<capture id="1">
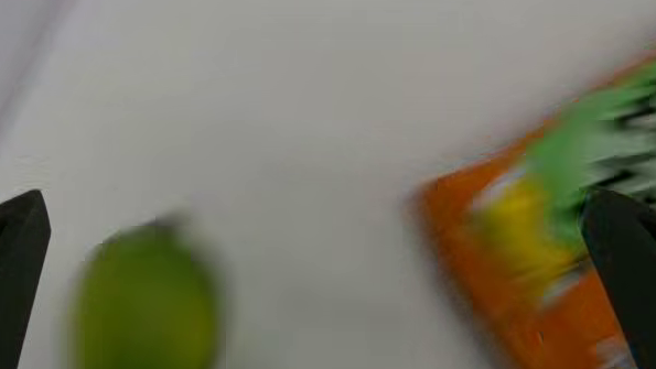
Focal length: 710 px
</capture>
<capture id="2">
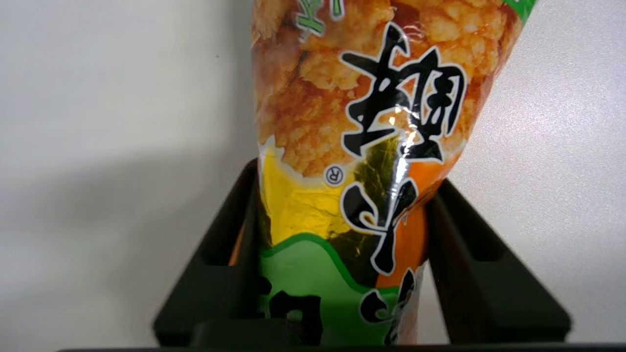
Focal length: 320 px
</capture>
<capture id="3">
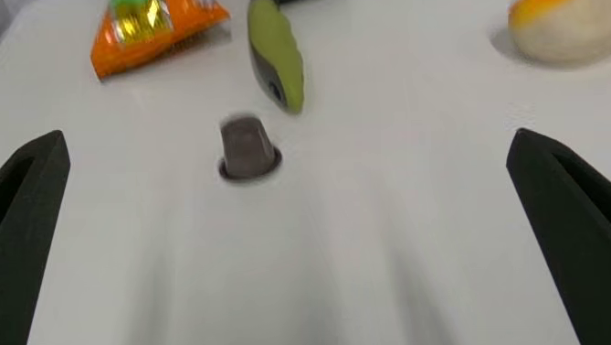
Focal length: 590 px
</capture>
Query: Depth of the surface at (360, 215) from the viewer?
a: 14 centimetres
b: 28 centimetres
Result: b: 28 centimetres
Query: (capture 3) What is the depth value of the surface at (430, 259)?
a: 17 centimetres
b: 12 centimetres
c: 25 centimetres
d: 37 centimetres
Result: c: 25 centimetres
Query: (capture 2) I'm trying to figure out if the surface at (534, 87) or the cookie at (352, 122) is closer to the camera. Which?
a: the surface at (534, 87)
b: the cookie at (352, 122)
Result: b: the cookie at (352, 122)
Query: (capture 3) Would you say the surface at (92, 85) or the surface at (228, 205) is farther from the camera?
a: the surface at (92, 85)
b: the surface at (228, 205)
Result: a: the surface at (92, 85)
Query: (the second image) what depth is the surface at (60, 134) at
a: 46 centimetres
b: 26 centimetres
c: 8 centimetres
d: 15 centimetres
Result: d: 15 centimetres
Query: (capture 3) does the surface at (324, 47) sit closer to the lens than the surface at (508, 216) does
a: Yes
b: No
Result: b: No
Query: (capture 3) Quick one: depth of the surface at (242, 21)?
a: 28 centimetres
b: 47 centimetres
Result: b: 47 centimetres
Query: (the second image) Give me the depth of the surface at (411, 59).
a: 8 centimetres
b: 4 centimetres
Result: a: 8 centimetres
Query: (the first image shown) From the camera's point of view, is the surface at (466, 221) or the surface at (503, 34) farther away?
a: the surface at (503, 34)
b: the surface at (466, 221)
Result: a: the surface at (503, 34)
